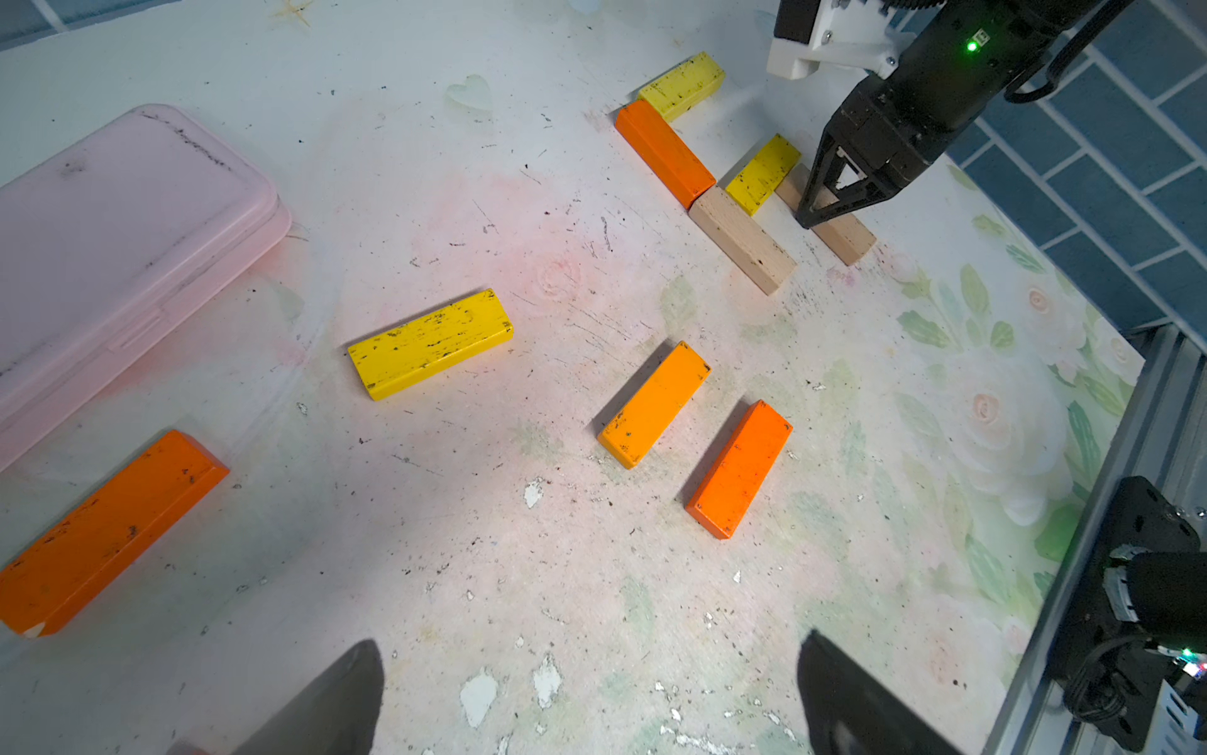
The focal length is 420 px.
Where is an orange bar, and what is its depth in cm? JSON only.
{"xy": [647, 132], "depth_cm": 32.2}
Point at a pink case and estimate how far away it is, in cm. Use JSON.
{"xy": [144, 216], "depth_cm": 21.4}
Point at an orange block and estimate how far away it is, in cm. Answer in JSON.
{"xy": [94, 543], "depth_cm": 18.8}
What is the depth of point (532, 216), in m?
0.30
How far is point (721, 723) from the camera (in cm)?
23.8
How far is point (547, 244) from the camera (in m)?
0.29
